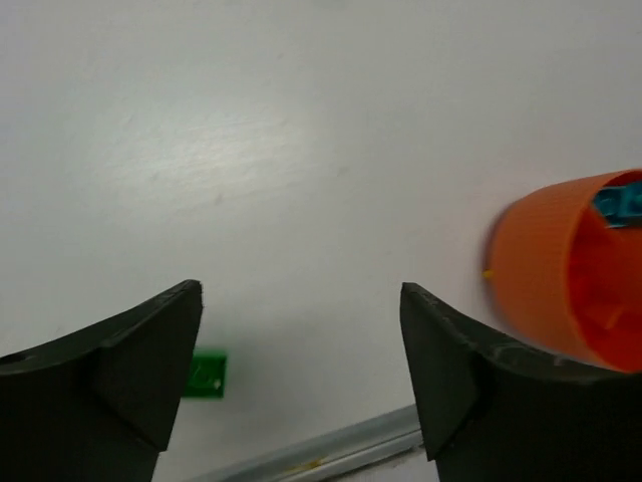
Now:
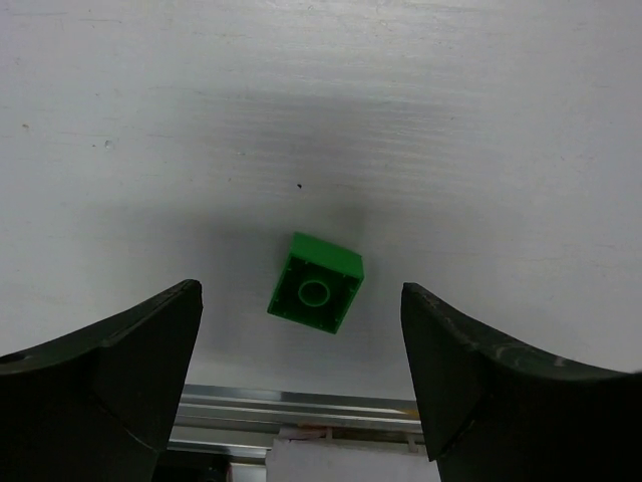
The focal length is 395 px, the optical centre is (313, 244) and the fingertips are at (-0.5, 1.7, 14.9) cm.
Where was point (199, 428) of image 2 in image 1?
out of view
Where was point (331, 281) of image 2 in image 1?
[210, 368]
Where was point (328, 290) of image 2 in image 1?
[209, 374]
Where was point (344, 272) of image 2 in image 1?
[214, 355]
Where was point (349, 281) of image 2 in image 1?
[220, 362]
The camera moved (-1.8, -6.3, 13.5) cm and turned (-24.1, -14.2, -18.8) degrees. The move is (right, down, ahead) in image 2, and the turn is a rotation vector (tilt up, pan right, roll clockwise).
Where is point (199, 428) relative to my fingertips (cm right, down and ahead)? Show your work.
Same point in image 1: out of view, so can't triangulate
Estimated depth ≈ 24.2 cm
Right of the camera = (x − centre x) × depth / focal length = (199 − 313) × 24.2 / 395 = -7.0 cm
Down from the camera = (y − centre y) × depth / focal length = (428 − 244) × 24.2 / 395 = 11.3 cm
Offset = (right, down, depth) − fingertips = (-7.0, 11.3, 24.2) − (-0.5, 1.7, 14.9) = (-6.5, 9.6, 9.3) cm
Would closing now pinch that exact spot? no
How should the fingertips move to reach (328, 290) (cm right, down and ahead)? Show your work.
Same point in image 1: (209, 374)
Lens distortion: small
With the camera's turn undone = (209, 374) rotated by (24.1, 14.2, 18.8) degrees = (303, 182)
Parallax in y = 182 − 290 = -108 px
Pixels from centre = 182 − 244 = -62 px
Depth = (focal length × move down − pixels from centre × move ahead) / parallax = (395 × (-6.3) − (-62) × 13.5) / (-108) = (-2488.5 − (-837)) / (-108) = -1651.5 / (-108) = 15.3 cm
Right of the camera = (x − centre x) × depth / focal length = (328 − 313) × 15.3 / 395 = 0.6 cm
Down from the camera = (y − centre y) × depth / focal length = (290 − 244) × 15.3 / 395 = 1.8 cm
Offset = (right, down, depth) − fingertips = (0.6, 1.8, 15.3) − (-0.5, 1.7, 14.9) = (1.1, 0.1, 0.4) cm
Would closing now pinch that exact spot? yes
